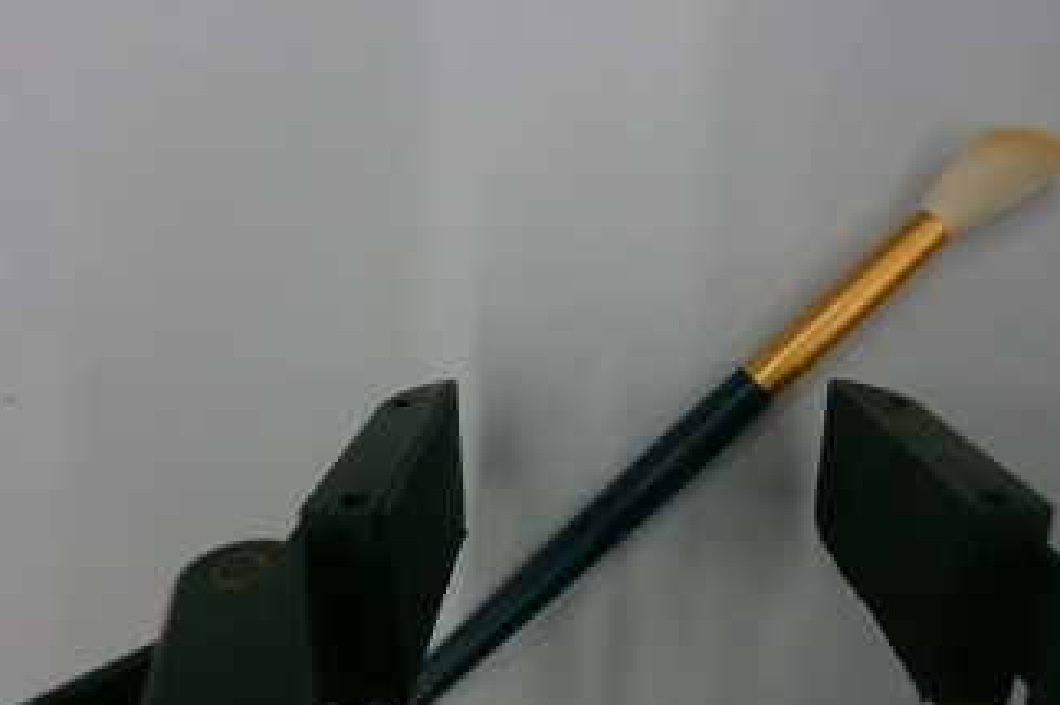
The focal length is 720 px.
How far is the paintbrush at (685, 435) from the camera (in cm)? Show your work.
Physical size ≈ 12.5 cm
Edges: (443, 640), (1045, 132)
Size in the image = √((1045 − 443)² + (640 − 132)²) = 788 px
Depth = focal length × physical size / size in the image = 720 × 12.5 / 788 = 11.4 cm
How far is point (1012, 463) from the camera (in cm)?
11.3
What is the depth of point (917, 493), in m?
0.074
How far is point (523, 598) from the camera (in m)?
0.117
